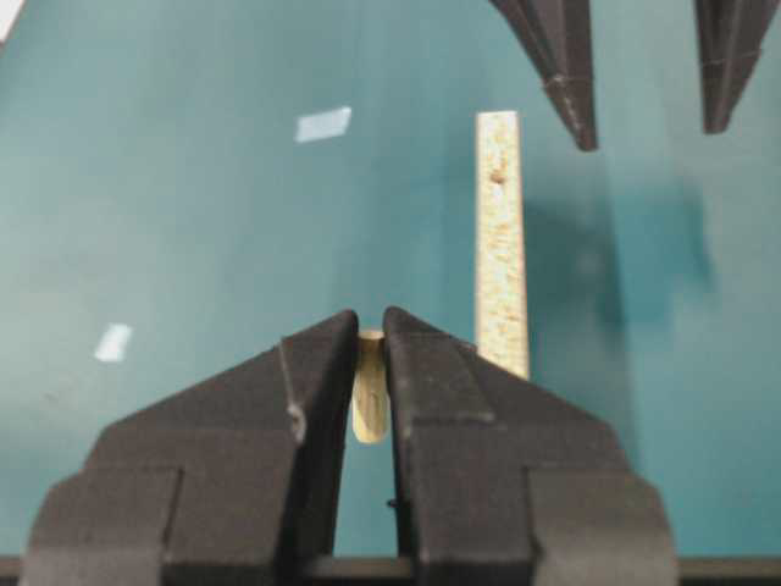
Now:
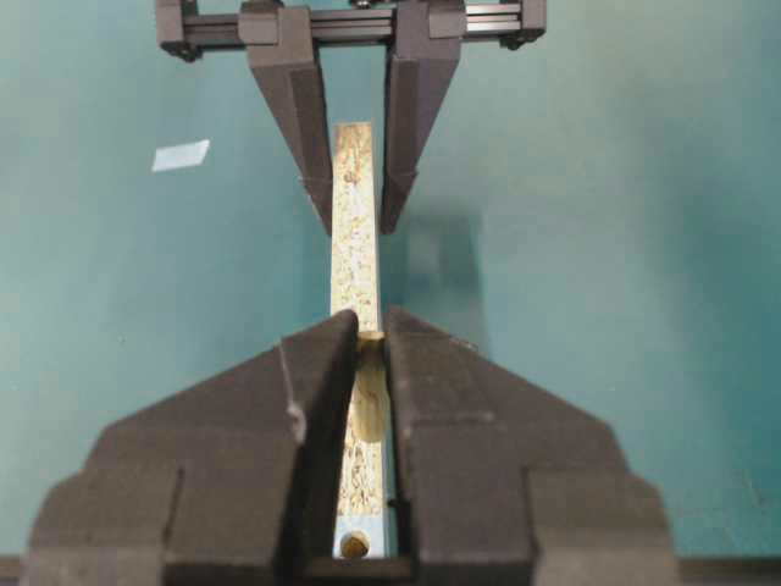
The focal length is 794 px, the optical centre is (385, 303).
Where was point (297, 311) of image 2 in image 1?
[441, 301]
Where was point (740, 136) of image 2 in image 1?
out of view
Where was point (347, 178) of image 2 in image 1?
[493, 178]
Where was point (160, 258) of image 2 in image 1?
[309, 240]
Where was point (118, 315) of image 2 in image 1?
[274, 301]
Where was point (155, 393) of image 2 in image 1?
hidden
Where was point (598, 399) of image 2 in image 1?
[745, 409]
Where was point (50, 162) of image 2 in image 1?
[200, 133]
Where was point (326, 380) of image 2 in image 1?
on the gripper
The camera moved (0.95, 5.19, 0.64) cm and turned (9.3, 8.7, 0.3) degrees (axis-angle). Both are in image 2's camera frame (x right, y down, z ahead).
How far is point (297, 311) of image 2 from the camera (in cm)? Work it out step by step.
Match in image 1: (441, 301)
Lens distortion: small
Without the rotation = (441, 301) rotated by (-9.3, -8.7, -0.3) degrees = (320, 431)
Parallax in y = 431 - 311 = 120 px
Pixels from centre = 431 - 303 = 128 px
Depth = (focal length · move down - pixels from centre · move ahead) / parallax = (794 · 5.19 - 128 · 0.64) / 120 = (4120.86 - 81.92) / 120 = 4038.94 / 120 = 33.7 cm
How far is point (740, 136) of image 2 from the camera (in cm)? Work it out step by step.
Match in image 1: out of view, so can't triangulate
Depth ≈ 41.0 cm
